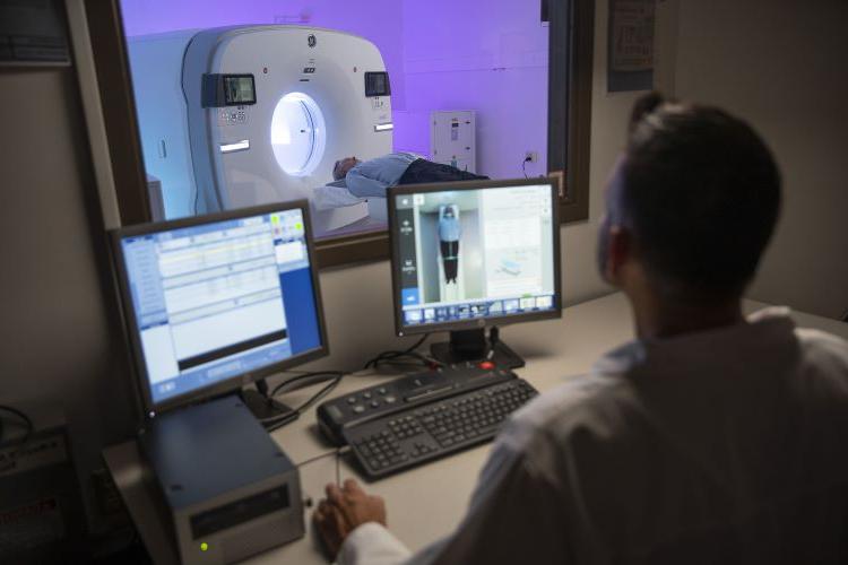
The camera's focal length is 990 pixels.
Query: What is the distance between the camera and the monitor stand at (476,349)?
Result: It's about 2.30 m away.
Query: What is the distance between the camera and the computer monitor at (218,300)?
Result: It's about 1.93 m away.
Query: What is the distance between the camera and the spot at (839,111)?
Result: It's about 3.13 m away.
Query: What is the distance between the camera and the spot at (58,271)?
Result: It's about 1.93 m away.
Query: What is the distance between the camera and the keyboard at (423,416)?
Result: It's about 1.97 m away.
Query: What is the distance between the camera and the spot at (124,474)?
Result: It's about 1.90 m away.
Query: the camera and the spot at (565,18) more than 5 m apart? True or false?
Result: False.
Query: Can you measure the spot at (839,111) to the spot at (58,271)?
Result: It's about 2.41 m.
